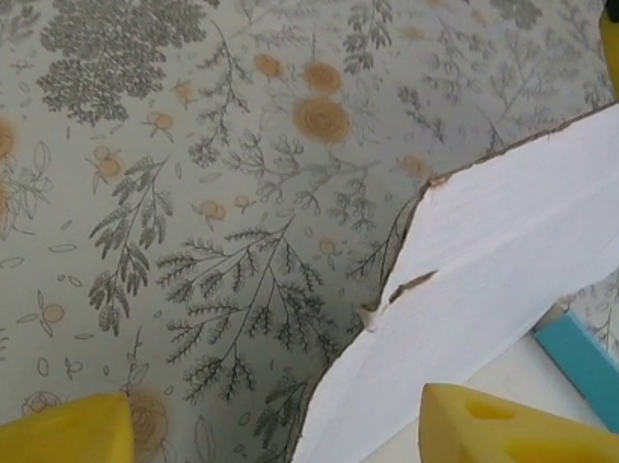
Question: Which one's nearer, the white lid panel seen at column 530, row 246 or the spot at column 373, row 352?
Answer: The spot at column 373, row 352

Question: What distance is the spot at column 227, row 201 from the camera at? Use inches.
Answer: 13 inches

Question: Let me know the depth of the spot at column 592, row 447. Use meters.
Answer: 0.07 meters

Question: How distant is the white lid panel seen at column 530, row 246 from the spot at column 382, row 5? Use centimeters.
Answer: 36 centimeters

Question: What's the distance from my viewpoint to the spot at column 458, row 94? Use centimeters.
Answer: 44 centimeters

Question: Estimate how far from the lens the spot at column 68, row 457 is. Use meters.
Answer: 0.07 meters

